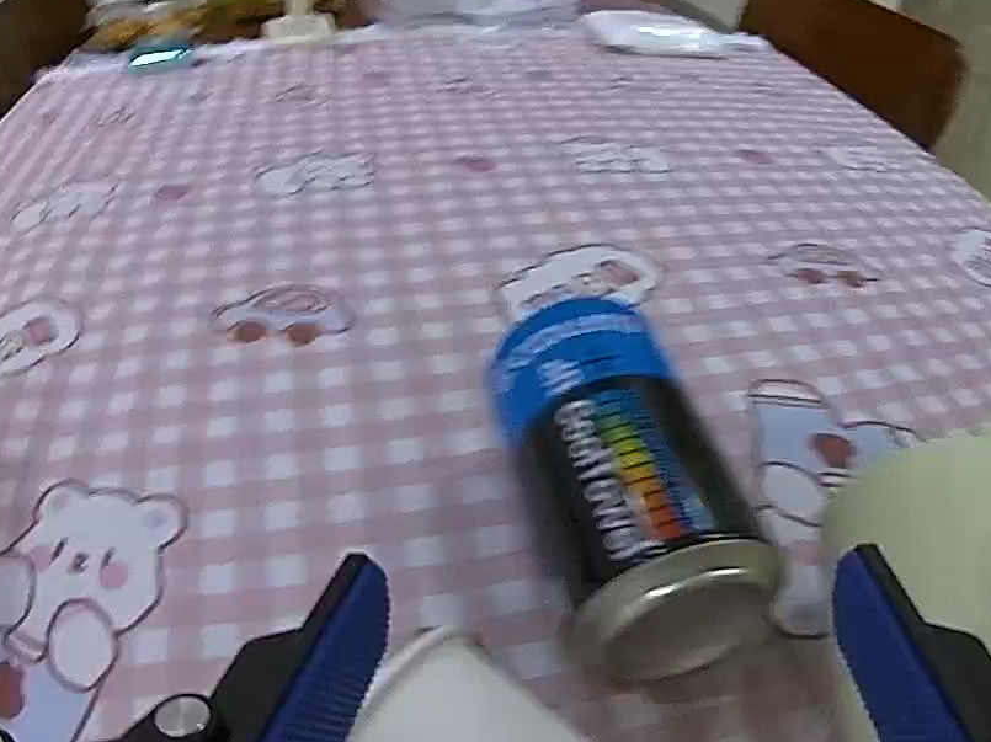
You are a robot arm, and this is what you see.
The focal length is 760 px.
**Question:** What's the blue-and-black can's width in cm? Answer in JSON.
**Answer:** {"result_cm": 5.6}

**Question:** Where along the depth axis is the blue-and-black can, counting from the camera in cm? Answer in JSON.
**Answer:** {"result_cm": 18.3}

